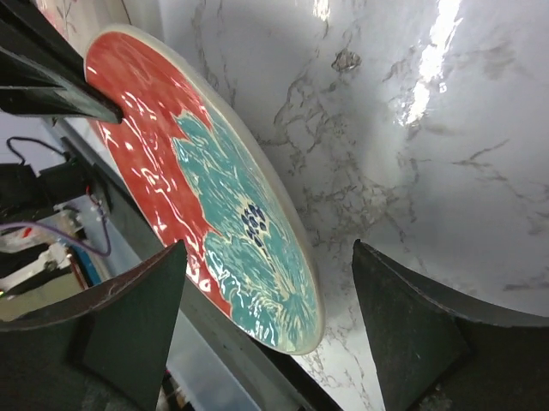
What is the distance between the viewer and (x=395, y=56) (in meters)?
0.109

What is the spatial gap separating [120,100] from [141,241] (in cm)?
30.3

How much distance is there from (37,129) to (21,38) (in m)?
0.713

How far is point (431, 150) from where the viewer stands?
0.114 metres

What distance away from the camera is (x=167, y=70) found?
0.142m

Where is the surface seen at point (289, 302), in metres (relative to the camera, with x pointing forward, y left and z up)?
(0.194, -0.010, -0.056)

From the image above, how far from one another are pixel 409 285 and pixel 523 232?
42 mm

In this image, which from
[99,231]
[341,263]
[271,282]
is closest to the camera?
[341,263]

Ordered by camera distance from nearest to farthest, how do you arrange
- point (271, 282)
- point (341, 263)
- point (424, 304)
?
point (424, 304) → point (341, 263) → point (271, 282)

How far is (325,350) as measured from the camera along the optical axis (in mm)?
223

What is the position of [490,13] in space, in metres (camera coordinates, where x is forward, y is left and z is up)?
(0.087, -0.057, 0.050)

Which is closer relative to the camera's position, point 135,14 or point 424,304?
point 424,304

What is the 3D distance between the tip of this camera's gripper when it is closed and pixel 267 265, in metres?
0.055

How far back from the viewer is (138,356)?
9.6 centimetres

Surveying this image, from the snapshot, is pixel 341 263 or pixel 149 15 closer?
pixel 341 263

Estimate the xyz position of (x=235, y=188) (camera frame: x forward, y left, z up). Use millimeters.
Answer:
(180, 20, 9)

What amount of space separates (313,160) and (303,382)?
0.213m

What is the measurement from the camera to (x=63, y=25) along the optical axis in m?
0.342

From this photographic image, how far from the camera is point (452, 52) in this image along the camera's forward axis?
0.317ft

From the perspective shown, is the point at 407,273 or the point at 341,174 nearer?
the point at 407,273

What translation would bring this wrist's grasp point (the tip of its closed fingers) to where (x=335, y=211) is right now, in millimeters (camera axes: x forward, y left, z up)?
(11, -32, 18)

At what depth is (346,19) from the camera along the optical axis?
116 mm

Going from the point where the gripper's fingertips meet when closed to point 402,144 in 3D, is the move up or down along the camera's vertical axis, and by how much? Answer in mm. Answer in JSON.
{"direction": "up", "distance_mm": 43}

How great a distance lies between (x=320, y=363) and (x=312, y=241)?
10.8 cm

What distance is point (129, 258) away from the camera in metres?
0.605

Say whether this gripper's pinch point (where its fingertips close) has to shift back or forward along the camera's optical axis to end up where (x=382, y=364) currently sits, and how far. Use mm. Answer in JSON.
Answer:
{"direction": "back", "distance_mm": 38}

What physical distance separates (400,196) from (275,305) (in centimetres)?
11.7
